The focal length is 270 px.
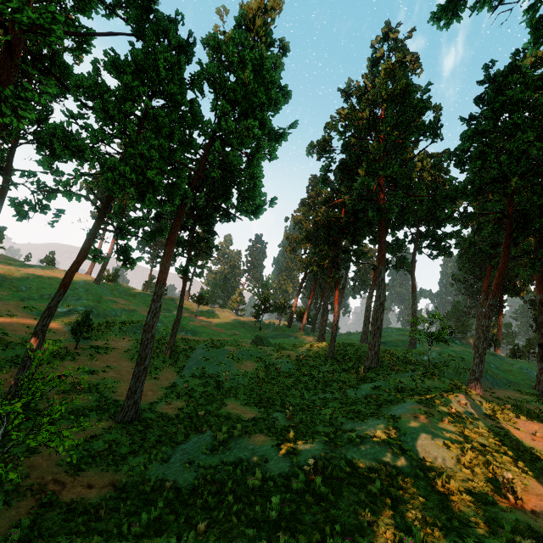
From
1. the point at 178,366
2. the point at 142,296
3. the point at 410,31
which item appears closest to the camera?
the point at 178,366

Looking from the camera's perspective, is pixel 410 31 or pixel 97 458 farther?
pixel 410 31

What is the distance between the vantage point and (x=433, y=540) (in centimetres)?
645

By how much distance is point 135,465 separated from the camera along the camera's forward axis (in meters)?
11.3

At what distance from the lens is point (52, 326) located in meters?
27.8

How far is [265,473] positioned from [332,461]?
97.1 inches

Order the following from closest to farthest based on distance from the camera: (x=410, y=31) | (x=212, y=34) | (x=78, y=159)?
1. (x=212, y=34)
2. (x=78, y=159)
3. (x=410, y=31)

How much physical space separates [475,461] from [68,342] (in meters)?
30.4

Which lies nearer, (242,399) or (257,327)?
(242,399)

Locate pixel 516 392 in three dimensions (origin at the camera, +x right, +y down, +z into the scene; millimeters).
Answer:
(23934, 11822, 26547)

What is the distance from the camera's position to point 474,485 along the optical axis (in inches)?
343

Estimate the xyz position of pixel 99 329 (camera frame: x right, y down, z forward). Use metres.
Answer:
(-19.34, 6.54, 30.56)

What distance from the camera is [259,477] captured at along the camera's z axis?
9.39 metres

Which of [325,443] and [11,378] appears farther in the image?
[11,378]

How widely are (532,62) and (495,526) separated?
35.6 meters

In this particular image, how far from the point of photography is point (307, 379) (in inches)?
925

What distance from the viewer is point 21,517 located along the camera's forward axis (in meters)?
8.35

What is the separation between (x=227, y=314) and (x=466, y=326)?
6091 centimetres

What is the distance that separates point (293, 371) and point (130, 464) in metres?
16.2

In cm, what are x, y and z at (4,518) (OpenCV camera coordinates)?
(-809, 750, 823)

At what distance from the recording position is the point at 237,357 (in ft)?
85.7

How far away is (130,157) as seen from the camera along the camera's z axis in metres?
15.2

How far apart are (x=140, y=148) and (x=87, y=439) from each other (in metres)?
14.5
